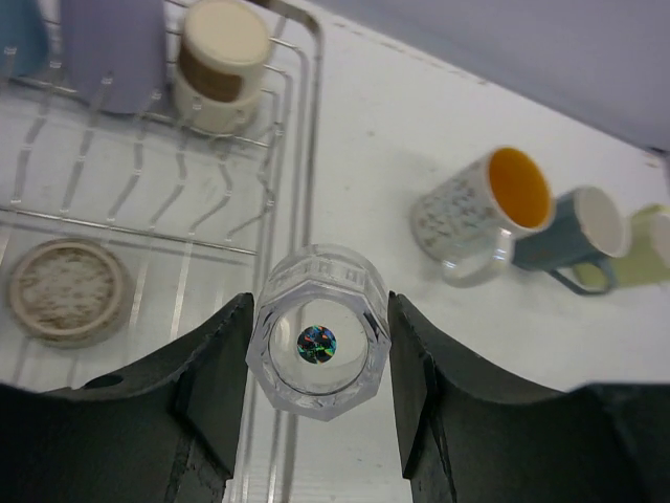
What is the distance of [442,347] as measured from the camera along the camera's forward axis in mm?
91

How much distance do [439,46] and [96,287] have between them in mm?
548

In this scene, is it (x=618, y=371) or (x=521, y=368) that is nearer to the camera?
(x=521, y=368)

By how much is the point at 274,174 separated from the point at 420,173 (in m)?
0.182

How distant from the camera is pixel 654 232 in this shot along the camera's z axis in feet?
1.564

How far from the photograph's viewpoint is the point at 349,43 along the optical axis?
50.6 centimetres

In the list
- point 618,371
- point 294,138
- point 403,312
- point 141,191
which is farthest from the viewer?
point 618,371

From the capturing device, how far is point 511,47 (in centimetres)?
59.1

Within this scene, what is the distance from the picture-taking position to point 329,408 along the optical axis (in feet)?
0.430

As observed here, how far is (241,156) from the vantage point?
0.397 meters

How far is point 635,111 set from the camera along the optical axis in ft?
2.318

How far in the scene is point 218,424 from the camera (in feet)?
0.215

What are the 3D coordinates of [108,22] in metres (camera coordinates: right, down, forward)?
(-0.152, -0.151, 0.263)

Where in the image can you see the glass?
(317, 302)

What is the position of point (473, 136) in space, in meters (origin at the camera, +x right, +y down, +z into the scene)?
(0.179, -0.160, 0.552)

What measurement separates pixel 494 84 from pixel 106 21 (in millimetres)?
528

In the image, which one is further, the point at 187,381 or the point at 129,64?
the point at 129,64

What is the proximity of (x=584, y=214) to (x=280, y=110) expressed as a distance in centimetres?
33.9
